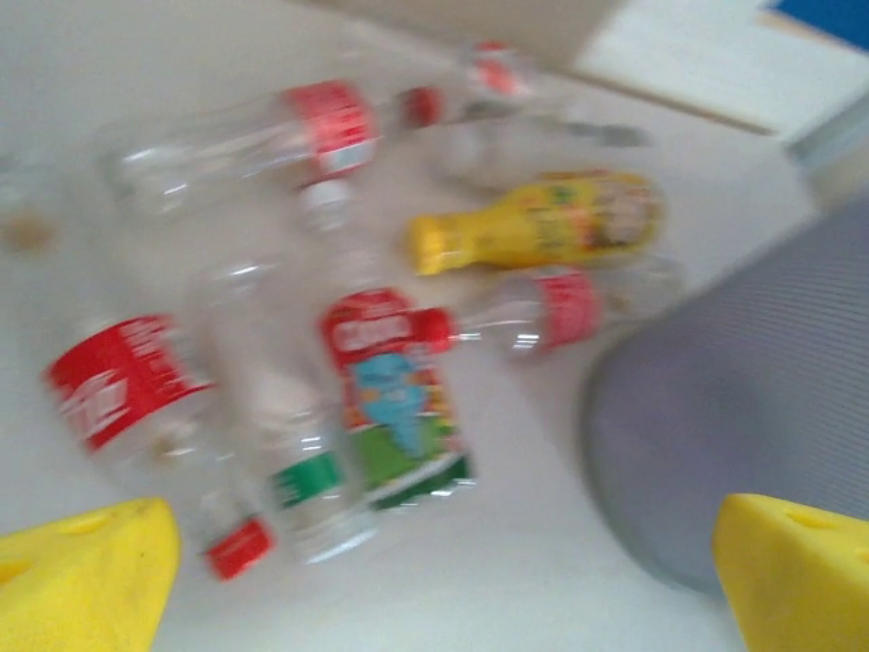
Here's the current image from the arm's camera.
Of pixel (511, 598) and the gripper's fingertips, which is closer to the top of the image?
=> The gripper's fingertips.
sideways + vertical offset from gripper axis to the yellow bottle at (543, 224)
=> 0.076 m right, 0.032 m down.
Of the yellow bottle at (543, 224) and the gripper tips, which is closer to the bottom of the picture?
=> The gripper tips.
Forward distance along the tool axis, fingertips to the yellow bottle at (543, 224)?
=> 0.317 m.
